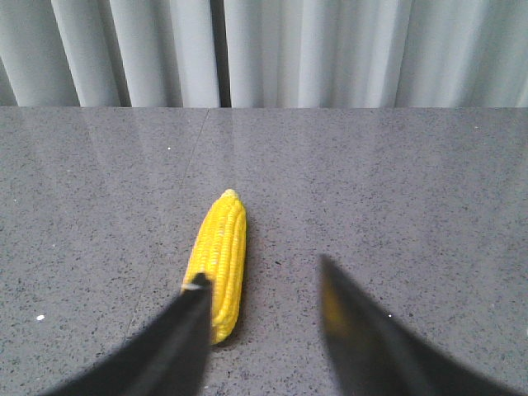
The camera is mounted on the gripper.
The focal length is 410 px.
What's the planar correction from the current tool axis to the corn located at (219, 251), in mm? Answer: The gripper should go 40 mm left and 99 mm down.
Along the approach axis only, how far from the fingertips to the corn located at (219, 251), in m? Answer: 0.204 m in the pointing direction.
